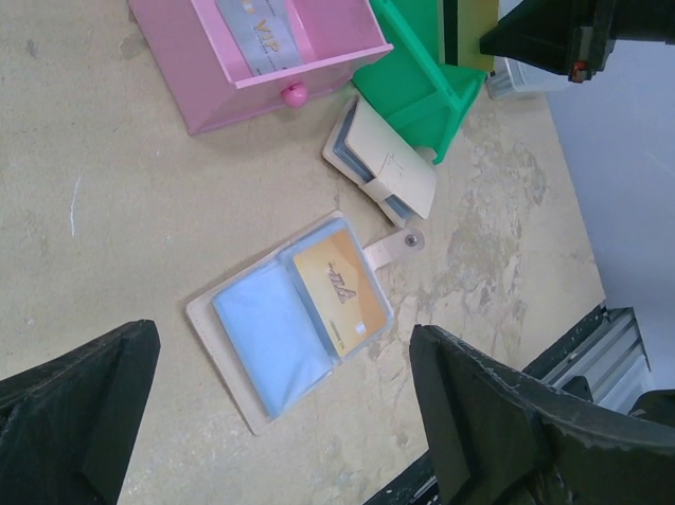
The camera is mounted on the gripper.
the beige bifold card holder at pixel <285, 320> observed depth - 32.4 centimeters
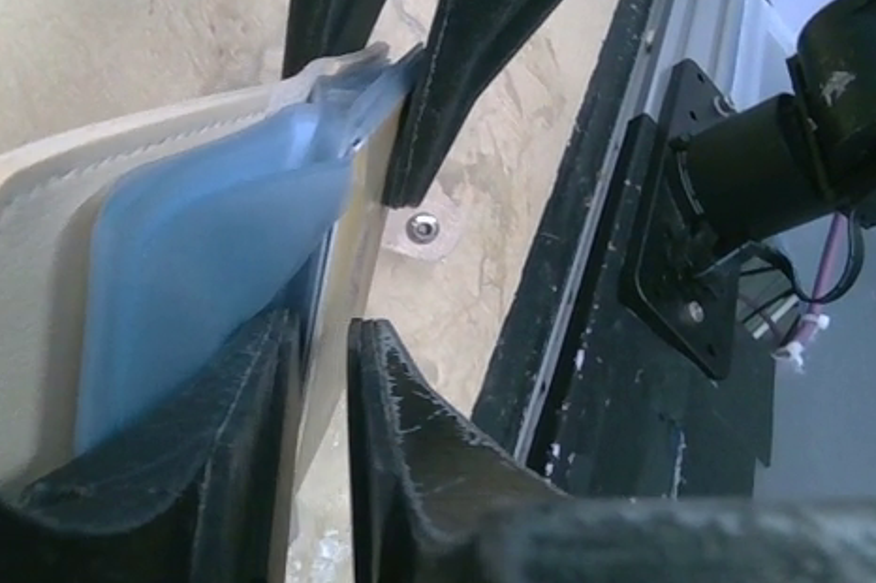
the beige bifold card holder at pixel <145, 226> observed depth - 10.1 centimeters
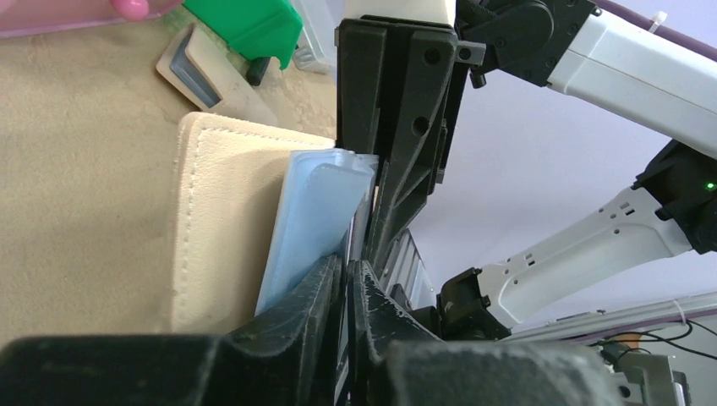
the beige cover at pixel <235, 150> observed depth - 10.5 centimeters
